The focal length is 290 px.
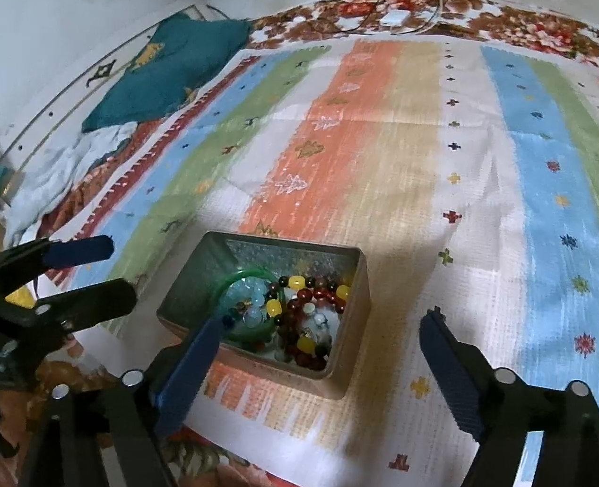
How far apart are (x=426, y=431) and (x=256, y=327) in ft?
0.520

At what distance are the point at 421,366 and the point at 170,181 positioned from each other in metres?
0.446

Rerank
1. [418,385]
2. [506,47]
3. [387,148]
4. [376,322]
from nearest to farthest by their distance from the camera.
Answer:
[418,385]
[376,322]
[387,148]
[506,47]

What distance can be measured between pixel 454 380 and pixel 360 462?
129 mm

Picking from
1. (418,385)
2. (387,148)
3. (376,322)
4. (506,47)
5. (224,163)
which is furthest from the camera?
(506,47)

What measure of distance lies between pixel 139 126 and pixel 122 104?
12.6 cm

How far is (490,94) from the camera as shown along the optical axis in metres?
0.363

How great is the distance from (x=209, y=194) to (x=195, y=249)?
0.170 metres

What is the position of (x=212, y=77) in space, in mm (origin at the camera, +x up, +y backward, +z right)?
(489, -735, -265)

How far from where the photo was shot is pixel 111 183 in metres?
0.510

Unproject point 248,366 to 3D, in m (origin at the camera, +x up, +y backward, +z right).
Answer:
(-0.086, -0.190, -0.037)

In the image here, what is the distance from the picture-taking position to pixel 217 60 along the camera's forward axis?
2.447 ft

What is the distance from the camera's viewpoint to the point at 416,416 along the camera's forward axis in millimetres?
160

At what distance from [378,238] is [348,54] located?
1.747ft

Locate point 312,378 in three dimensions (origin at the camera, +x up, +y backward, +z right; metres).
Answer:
(-0.074, -0.148, 0.006)

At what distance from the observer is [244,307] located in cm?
26.3

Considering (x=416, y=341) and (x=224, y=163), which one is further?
(x=224, y=163)

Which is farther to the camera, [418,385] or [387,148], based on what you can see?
[387,148]

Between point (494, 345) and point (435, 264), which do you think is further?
point (435, 264)

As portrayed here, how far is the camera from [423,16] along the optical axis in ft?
2.070

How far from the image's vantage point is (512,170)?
10.41 inches

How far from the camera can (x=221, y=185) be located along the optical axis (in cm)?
39.1

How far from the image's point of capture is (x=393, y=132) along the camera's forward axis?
362 millimetres
